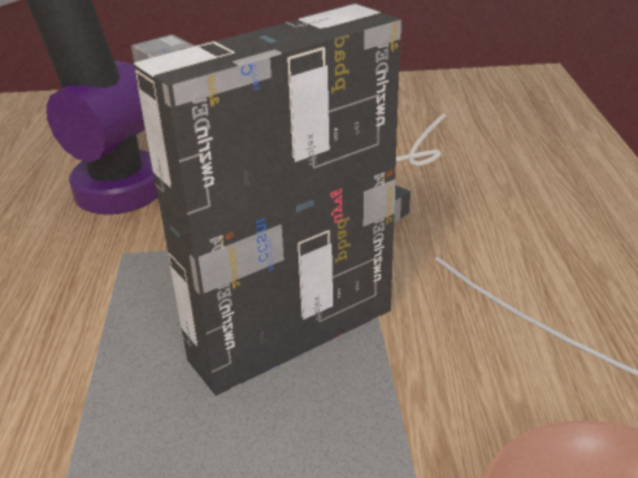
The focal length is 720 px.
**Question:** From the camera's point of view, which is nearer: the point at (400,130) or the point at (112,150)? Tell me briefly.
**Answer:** That's the point at (112,150).

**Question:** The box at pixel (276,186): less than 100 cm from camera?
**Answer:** yes

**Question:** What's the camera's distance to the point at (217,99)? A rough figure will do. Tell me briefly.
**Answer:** About 48 cm.

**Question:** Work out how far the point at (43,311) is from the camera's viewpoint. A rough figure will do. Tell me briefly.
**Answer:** Approximately 72 cm.

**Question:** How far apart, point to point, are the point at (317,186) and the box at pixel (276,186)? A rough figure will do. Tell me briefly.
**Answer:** It's about 4 cm.

